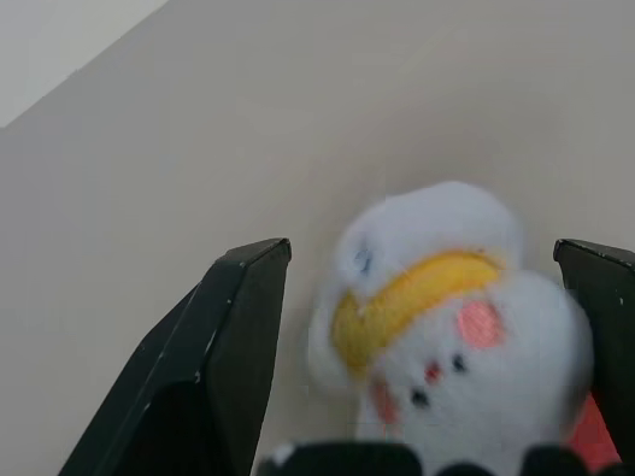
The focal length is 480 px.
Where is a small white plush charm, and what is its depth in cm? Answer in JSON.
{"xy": [440, 309], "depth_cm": 8.6}
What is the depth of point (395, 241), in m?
0.098
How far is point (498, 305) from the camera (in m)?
0.084
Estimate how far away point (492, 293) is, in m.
0.086
